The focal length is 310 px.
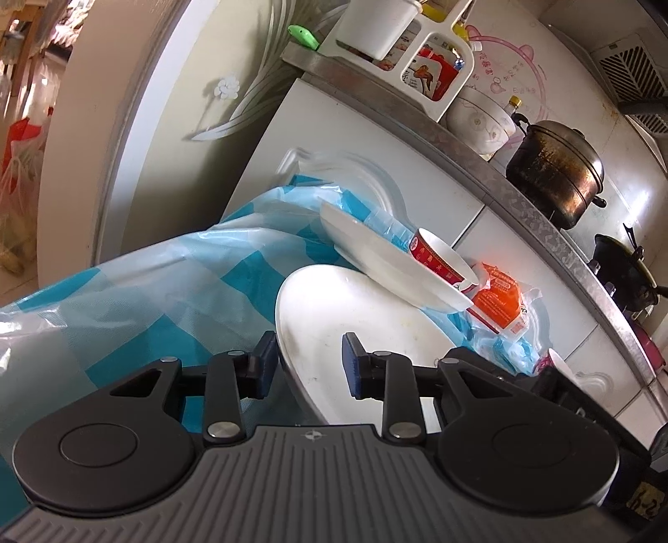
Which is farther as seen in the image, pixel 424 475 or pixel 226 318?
pixel 226 318

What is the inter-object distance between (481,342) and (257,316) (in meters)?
0.30

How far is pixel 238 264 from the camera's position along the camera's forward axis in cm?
18.9

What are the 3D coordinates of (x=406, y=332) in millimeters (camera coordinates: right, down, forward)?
(59, 49, 202)

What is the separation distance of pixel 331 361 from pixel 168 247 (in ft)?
0.36

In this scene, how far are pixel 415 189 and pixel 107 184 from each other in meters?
0.44

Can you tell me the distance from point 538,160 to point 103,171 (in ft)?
2.58

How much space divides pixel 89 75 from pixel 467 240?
2.053ft

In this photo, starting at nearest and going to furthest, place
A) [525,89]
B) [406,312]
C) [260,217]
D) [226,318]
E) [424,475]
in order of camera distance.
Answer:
1. [424,475]
2. [226,318]
3. [406,312]
4. [260,217]
5. [525,89]

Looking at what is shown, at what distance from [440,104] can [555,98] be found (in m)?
0.70

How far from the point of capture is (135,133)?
0.29 metres

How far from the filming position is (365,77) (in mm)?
409

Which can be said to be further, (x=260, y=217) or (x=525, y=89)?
(x=525, y=89)

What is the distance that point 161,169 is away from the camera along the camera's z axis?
1.438ft

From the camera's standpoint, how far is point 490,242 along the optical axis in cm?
44.2

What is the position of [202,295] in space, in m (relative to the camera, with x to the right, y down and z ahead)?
(-0.061, 0.019, 0.153)

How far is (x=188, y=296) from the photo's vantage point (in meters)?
0.15

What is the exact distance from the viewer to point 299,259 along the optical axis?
237 mm

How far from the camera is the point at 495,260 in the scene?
1.468 ft

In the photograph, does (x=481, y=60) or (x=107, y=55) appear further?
(x=481, y=60)

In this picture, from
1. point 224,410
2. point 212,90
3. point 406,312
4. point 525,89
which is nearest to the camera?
point 224,410

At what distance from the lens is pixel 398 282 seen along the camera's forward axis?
207 mm

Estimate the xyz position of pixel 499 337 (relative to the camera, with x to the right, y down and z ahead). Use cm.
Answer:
(26.1, 11.2, 38.1)
